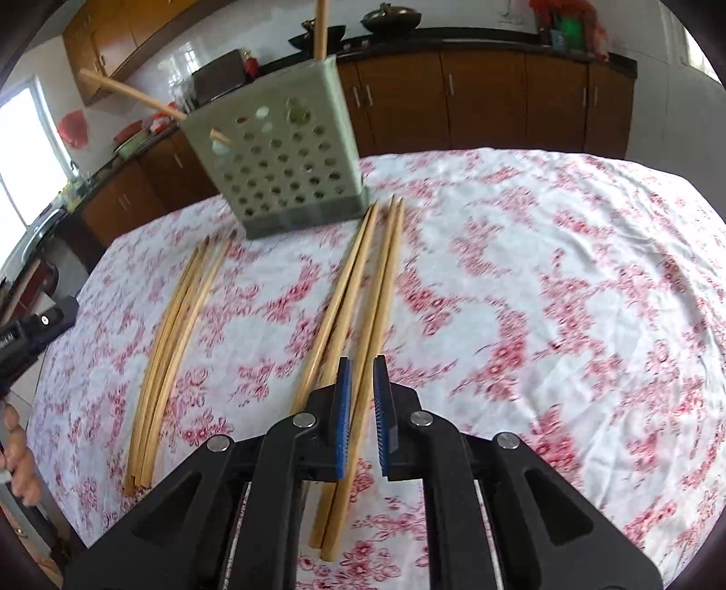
- which is nearer, the pale green utensil holder at (281, 168) or the table at (589, 272)
- The table
- Checking: how far is the surface at (355, 436) from my camera right now? Report lengths in inches.
- 5.0 inches
- what is distance between the pale green utensil holder at (281, 168) and the surface at (561, 294)
Report lengths in inches.
- 9.0 inches
- closer to camera: the surface at (228, 386) or the surface at (250, 164)?
- The surface at (228, 386)
- Looking at this photo, what's the depth of the surface at (263, 136)? Report lengths in inches.
- 7.1 inches
- Can you tell me whether the surface at (173, 183) or the surface at (450, 204) is closer to the camera?
- The surface at (450, 204)
- Give me the range from the camera to the surface at (561, 294). Report lengths in inches.
- 5.9 inches
- Say how far the surface at (173, 183) is from the table at (589, 272). Report lengths in inches.
- 79.6 inches
